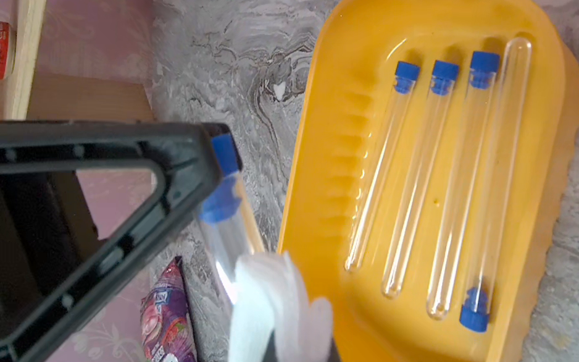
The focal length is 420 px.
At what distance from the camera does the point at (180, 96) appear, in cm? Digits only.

63.2

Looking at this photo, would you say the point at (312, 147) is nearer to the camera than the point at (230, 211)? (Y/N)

N

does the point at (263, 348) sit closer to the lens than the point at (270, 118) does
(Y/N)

Y

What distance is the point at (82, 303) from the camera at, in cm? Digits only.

10.7

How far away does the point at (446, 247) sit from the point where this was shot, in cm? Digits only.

27.7

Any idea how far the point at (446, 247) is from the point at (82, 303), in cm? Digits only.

22.9

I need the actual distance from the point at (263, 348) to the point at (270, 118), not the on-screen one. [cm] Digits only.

36.2

